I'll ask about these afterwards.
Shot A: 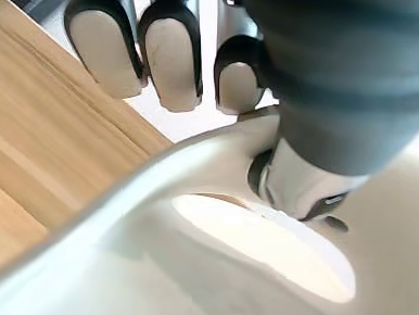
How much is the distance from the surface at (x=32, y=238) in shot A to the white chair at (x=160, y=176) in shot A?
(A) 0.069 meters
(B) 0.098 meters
(A)
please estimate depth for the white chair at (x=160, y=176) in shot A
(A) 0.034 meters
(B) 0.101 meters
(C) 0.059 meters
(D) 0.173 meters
(B)
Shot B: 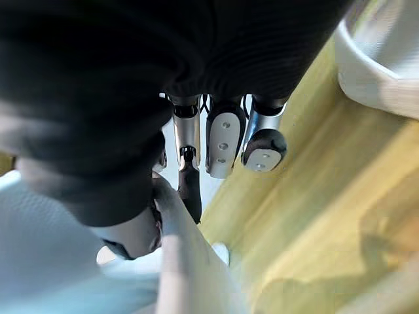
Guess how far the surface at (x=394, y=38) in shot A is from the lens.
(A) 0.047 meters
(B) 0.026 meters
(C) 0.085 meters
(A)
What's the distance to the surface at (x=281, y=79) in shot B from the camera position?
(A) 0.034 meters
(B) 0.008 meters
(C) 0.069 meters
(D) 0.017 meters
(C)
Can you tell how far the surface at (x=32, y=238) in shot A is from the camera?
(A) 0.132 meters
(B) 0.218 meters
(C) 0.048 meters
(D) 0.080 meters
(A)
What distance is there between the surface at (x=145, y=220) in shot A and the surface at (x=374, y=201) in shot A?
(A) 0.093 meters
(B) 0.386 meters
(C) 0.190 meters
(A)
